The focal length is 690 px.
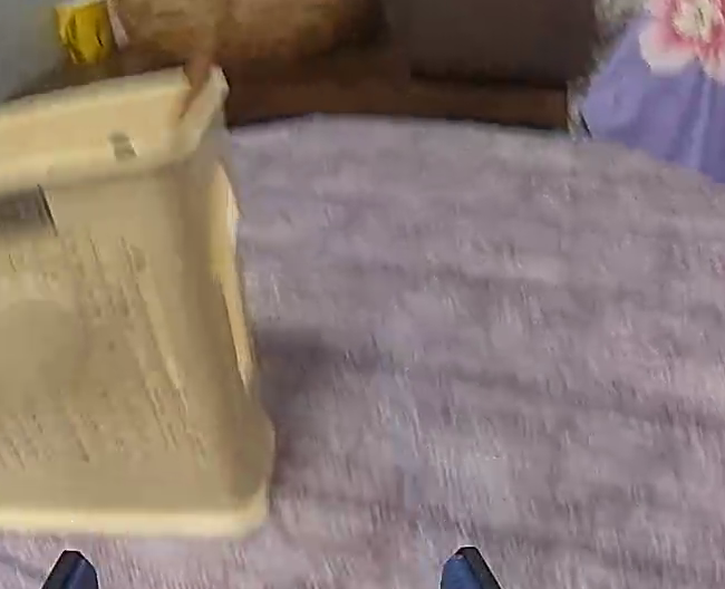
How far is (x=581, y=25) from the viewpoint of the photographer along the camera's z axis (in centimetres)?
65.1

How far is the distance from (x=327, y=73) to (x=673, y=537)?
2.149ft

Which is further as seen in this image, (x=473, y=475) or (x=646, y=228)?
(x=646, y=228)

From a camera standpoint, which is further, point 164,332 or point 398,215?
point 398,215

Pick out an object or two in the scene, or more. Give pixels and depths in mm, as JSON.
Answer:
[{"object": "beige utensil holder", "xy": [68, 336], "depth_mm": 192}]

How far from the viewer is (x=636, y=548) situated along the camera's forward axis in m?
0.230

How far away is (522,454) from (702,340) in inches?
5.06

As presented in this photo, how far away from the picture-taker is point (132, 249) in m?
0.176

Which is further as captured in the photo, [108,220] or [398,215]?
[398,215]

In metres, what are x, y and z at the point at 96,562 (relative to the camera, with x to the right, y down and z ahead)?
(-0.102, 0.103, 0.236)

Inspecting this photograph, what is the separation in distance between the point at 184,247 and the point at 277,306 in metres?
0.196

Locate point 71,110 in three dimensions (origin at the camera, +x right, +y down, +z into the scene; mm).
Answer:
(-99, -67, 220)

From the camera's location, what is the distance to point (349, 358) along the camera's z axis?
33.2 cm

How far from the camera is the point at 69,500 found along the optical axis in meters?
0.243

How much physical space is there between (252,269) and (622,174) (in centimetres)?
27.8

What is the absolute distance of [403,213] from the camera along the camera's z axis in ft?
1.476

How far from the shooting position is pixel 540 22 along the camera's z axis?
636mm

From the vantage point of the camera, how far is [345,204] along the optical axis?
0.468m
